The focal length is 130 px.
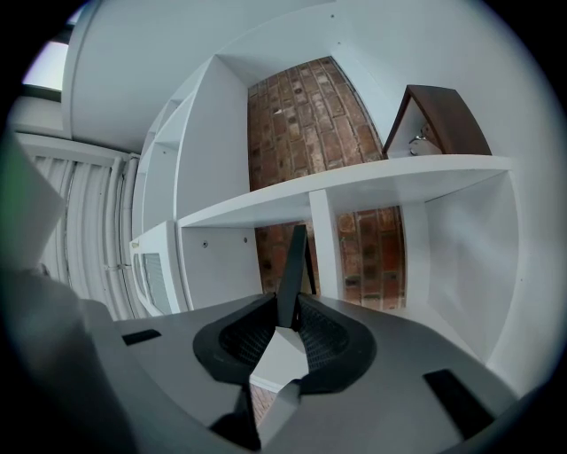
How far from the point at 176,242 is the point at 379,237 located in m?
0.491

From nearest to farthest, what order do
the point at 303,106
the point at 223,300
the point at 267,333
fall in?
the point at 267,333, the point at 223,300, the point at 303,106

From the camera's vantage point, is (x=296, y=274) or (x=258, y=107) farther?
(x=258, y=107)

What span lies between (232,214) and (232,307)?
123mm

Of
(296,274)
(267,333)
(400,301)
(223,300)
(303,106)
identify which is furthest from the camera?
(303,106)

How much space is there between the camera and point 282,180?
0.465 meters

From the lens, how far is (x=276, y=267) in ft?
1.532

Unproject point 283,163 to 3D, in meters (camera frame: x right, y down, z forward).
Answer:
(-0.010, -0.229, 0.464)

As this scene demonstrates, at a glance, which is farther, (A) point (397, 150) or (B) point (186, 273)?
(A) point (397, 150)

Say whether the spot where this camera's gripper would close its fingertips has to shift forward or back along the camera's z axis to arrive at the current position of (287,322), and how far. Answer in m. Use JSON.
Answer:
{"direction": "back", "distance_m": 0.021}

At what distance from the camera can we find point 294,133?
44.7 cm

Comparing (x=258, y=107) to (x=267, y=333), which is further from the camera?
(x=258, y=107)

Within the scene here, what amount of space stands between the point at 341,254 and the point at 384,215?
171 millimetres

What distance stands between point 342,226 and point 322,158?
234mm

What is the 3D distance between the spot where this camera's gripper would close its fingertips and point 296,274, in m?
0.021

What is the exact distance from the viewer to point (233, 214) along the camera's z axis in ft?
0.563

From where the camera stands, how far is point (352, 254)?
0.371m

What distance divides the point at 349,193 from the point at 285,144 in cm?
43.0

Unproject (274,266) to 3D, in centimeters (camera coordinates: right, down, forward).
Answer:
(-4.2, 14.6, 47.0)

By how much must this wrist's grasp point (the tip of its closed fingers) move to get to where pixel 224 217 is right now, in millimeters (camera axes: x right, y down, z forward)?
(-82, -65, 78)

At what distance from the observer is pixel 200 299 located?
212 mm

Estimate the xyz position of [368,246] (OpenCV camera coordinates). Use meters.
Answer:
(0.240, 0.059, 0.354)

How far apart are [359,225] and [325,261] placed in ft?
1.039

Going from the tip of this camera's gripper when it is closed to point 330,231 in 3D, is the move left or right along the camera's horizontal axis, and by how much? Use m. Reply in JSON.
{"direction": "right", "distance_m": 0.043}

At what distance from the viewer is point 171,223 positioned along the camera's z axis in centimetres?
20.3

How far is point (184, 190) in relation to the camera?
23.0 centimetres

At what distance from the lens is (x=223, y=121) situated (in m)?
0.341
